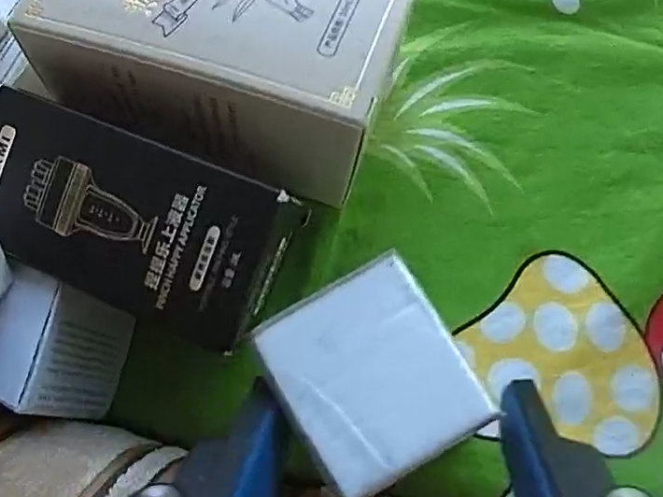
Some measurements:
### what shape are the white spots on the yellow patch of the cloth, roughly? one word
oval

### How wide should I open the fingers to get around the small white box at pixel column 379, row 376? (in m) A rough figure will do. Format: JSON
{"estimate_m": 0.03}

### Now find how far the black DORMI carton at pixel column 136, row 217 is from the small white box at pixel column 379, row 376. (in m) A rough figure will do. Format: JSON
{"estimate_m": 0.06}

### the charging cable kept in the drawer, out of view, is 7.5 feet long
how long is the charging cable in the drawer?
7.5 feet

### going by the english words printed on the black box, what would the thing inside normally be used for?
applying a product

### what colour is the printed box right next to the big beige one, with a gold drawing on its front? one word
black

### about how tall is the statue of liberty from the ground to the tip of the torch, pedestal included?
about 93 metres

